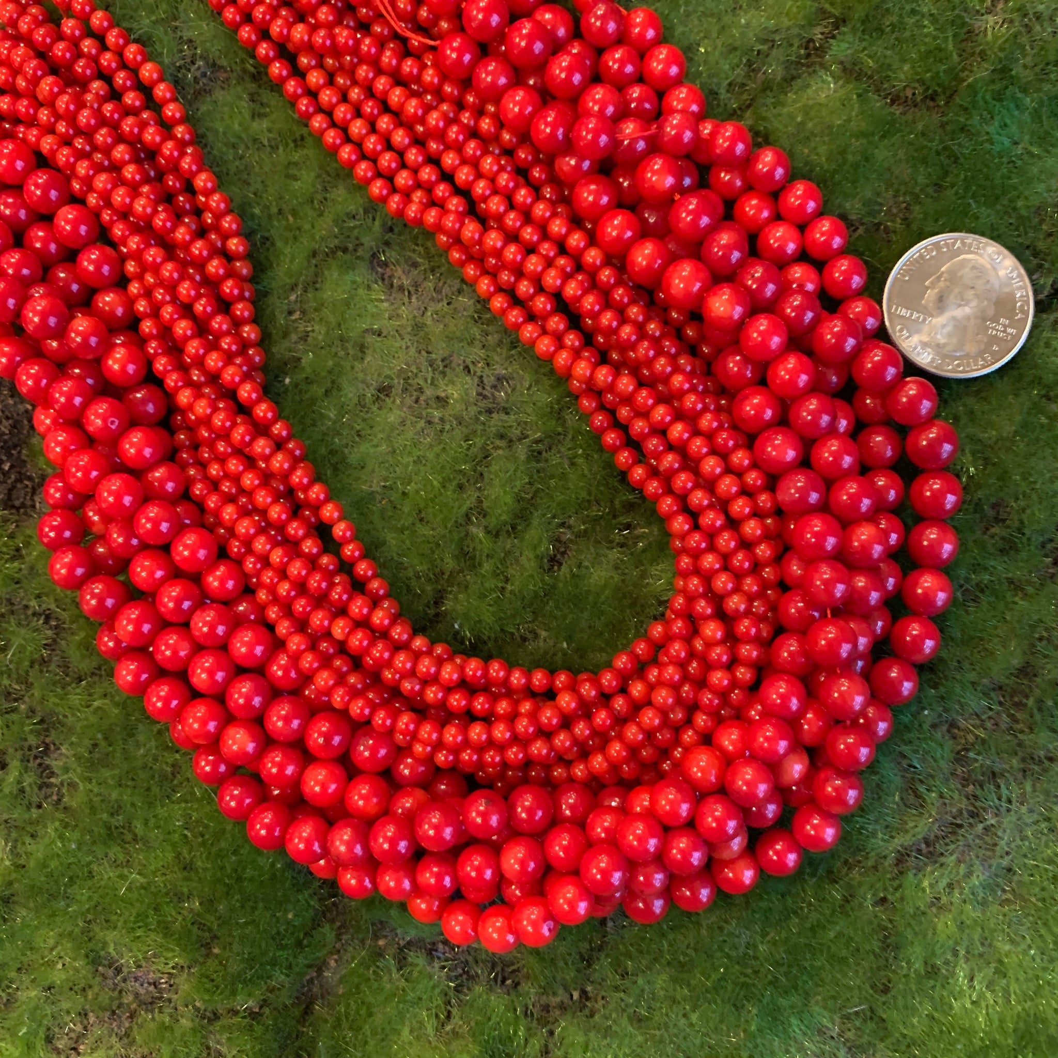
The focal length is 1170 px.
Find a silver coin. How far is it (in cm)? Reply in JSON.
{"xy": [959, 305], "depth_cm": 18.9}
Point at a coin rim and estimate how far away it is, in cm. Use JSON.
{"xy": [926, 245], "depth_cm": 19.1}
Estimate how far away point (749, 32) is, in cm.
19.6
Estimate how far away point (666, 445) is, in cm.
19.2
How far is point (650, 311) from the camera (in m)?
0.196
